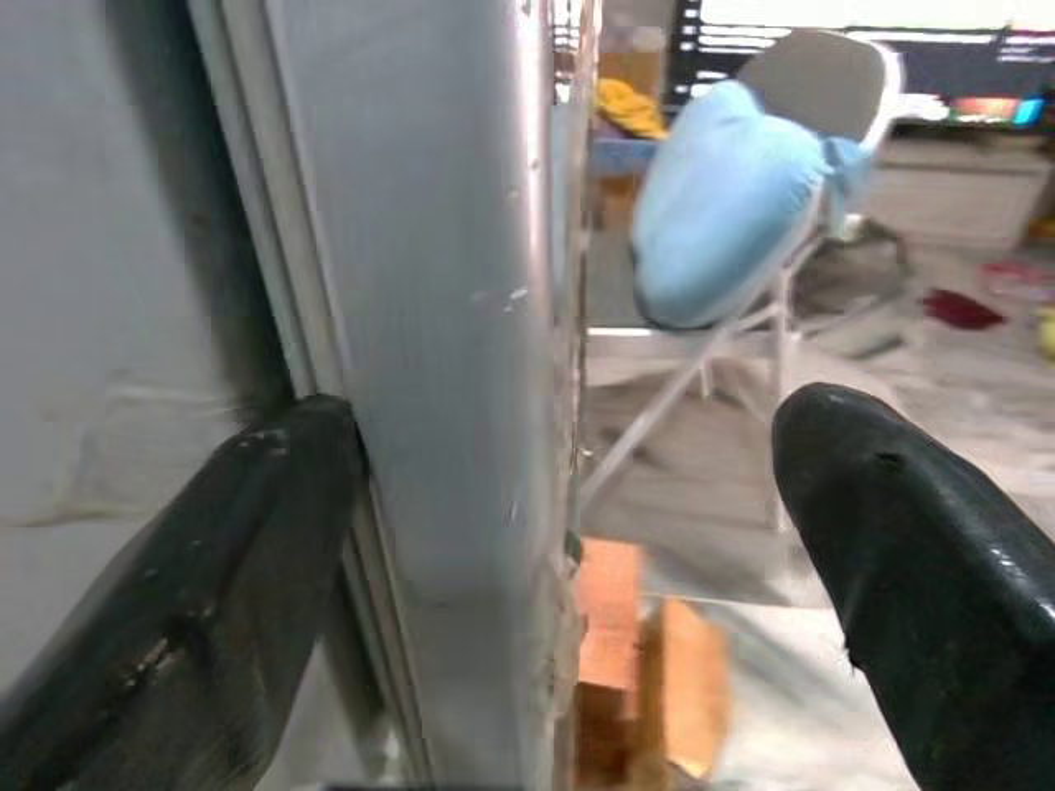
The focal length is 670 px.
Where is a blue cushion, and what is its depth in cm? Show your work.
Pixel: (734, 177)
Edge pixels: (654, 320), (771, 115)
Span in pixels = sqrt((771 - 654)**2 + (320 - 115)**2) = 236 px
Real span ~ 30.2 cm
Depth = focal length * real span / span in pixels = 670 * 30.2 / 236 = 85.7 cm
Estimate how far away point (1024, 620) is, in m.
0.073
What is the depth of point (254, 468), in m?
0.074
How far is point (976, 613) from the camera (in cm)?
6.1
